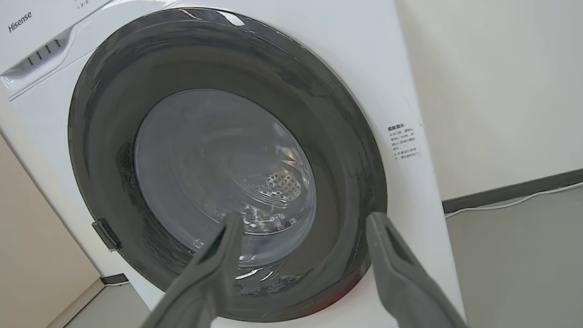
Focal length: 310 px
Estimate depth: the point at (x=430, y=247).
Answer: The camera is 43.3 centimeters from the point at (x=430, y=247).
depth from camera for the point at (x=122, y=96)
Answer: Roughly 42.4 centimeters.
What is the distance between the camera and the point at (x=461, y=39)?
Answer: Roughly 70.1 centimeters.
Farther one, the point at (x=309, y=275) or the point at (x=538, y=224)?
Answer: The farther one is the point at (x=538, y=224).
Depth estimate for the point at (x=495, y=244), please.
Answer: About 74.1 centimeters.
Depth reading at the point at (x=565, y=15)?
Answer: Roughly 63.3 centimeters from the viewpoint.
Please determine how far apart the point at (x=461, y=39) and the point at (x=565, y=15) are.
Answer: I'd say 21.6 centimeters.
